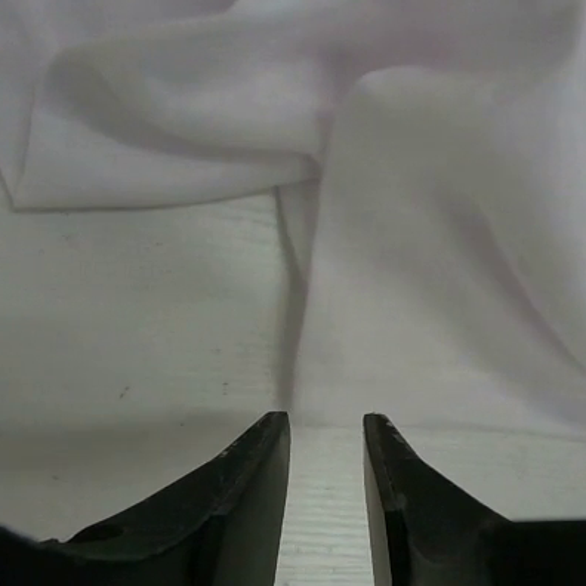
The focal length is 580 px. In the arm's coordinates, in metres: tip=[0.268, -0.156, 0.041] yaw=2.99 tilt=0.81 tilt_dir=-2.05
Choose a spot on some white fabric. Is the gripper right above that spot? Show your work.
White fabric: at (561, 221)
Spot straight below the gripper: (289, 402)
Error right in the picture ≈ 0.070 m
Error up in the picture ≈ 0.054 m
Picture right, in the arm's axes = (cos(yaw), sin(yaw)) = (cos(2.99), sin(2.99)) = (-0.989, 0.151)
Picture up, in the arm's axes = (-sin(yaw), cos(yaw)) = (-0.151, -0.989)
Move = error right × picture right + error up × picture up = 0.070 × (-0.989, 0.151) + 0.054 × (-0.151, -0.989) = (-0.077, -0.043) m
Target = tip + move = (0.268, -0.156) + (-0.077, -0.043) = (0.191, -0.199) m
Distance to move = √((-0.077)² + (-0.043)²) = 0.088 m
Lined up (within 0.02 m)? 0.088 ≥ 0.02, so no
